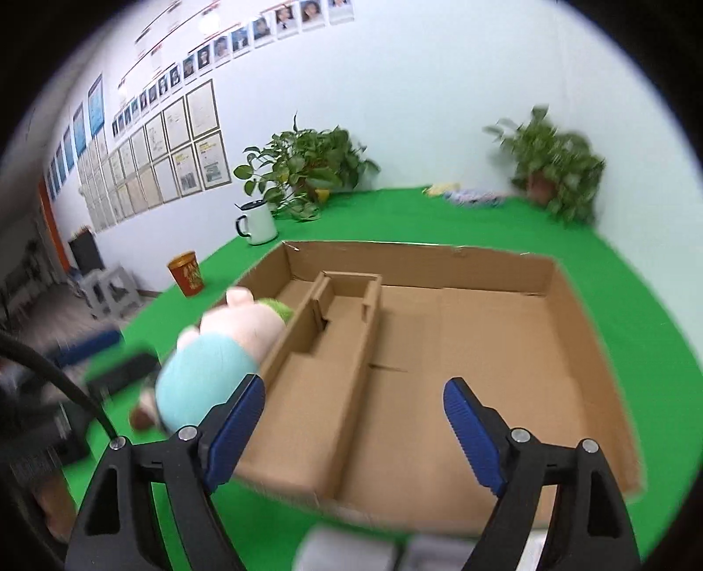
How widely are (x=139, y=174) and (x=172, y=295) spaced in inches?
68.05

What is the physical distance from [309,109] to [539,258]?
1102 mm

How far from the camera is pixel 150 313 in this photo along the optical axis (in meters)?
0.484

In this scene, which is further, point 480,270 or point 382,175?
point 382,175

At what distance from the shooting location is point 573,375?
22.0 centimetres

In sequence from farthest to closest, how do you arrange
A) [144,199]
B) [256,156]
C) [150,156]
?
1. [144,199]
2. [150,156]
3. [256,156]

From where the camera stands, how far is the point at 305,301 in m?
0.312

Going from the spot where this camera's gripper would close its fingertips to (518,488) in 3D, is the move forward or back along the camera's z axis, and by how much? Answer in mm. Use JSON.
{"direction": "back", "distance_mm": 79}

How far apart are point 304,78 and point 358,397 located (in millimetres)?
1249

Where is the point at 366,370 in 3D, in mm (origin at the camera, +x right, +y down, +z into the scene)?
(13, 71, 281)

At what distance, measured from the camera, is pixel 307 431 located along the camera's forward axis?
19.6 cm

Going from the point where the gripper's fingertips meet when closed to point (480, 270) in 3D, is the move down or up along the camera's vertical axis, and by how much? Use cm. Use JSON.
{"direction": "up", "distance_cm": 8.7}

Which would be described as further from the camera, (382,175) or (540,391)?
(382,175)

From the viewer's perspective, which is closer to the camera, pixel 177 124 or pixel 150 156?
pixel 177 124

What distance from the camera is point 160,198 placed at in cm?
145.1

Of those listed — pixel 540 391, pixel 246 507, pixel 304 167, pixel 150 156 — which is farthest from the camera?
pixel 150 156

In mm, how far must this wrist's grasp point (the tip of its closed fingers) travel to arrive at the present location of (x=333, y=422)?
92

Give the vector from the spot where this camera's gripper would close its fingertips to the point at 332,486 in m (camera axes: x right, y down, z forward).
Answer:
(-0.018, 0.109, 0.050)

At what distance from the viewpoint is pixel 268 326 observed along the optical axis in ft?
0.874

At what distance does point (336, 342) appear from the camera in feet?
0.971

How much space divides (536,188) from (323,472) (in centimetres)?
103.0

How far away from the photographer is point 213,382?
0.624ft

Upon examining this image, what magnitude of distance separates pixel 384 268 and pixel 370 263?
23mm

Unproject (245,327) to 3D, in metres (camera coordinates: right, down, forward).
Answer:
(-0.106, 0.023, 0.249)

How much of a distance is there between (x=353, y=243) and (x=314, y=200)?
60.2 centimetres

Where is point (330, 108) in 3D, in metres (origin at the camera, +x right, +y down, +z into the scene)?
(-0.101, -0.830, 0.927)

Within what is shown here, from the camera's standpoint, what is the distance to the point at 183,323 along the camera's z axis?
435 millimetres
